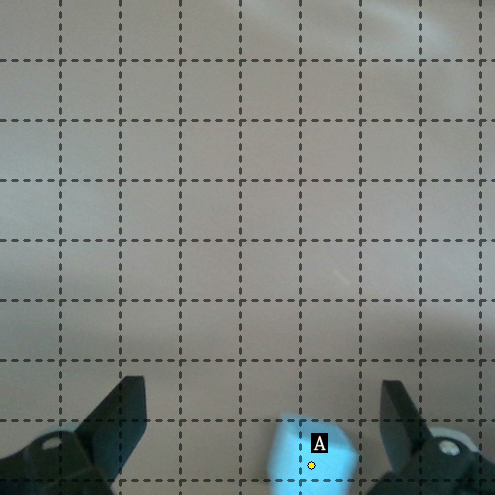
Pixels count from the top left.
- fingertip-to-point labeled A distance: 25.0 cm
